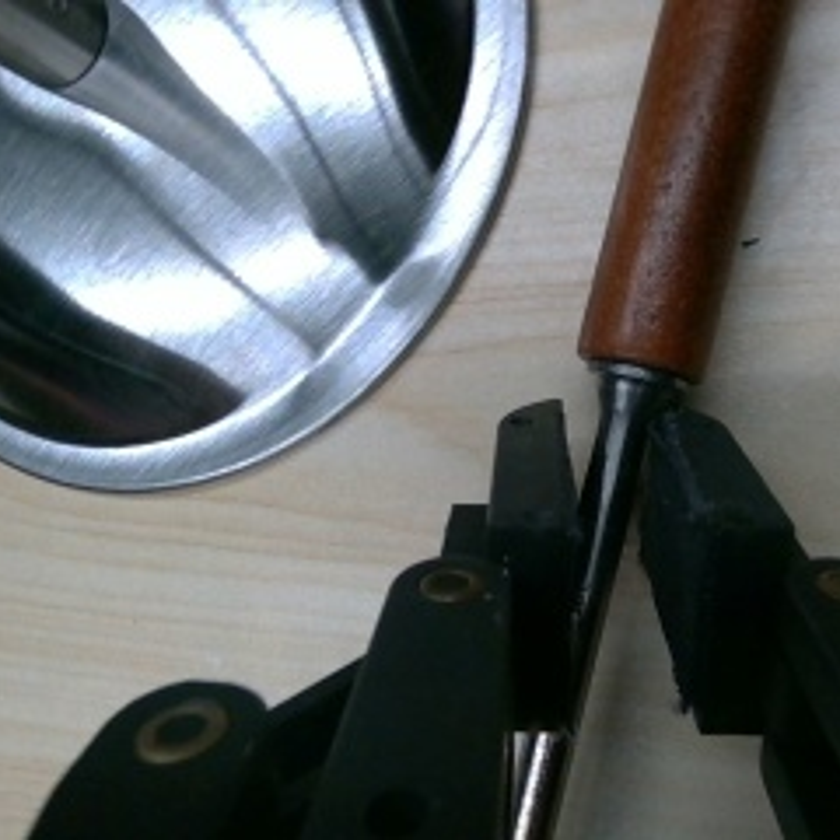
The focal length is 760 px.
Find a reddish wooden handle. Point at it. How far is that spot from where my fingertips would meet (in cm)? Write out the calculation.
Where the fingertips would meet: at (597, 463), depth: about 11.2 cm
Reddish wooden handle: at (670, 246), depth: about 8.3 cm
Forward = object depth - fingertip depth = 8.3 - 11.2 = -2.9 cm
Right of the fingertips: about 0.6 cm
Down from the fingertips: about -2.5 cm
Distance = sqrt(forward^2 + right^2 + down^2) = sqrt((-2.9)^2 + 0.6^2 + (-2.5)^2) = 3.9 cm
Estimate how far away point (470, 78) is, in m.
0.121
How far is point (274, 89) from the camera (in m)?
0.128
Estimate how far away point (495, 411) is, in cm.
12.0
